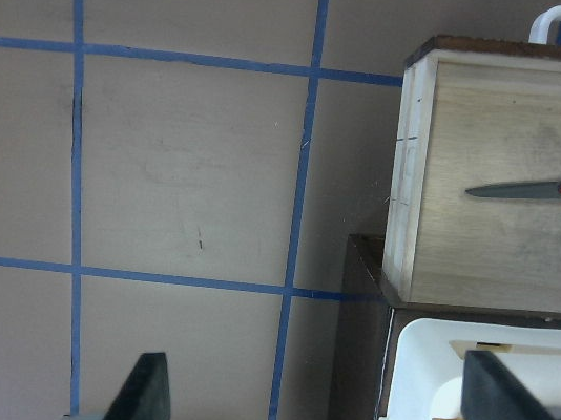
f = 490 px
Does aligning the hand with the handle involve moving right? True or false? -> true
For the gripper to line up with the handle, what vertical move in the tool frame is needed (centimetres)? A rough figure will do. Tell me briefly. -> 15 cm up.
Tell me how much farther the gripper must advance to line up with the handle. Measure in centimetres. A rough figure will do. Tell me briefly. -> The handle: 23 cm.
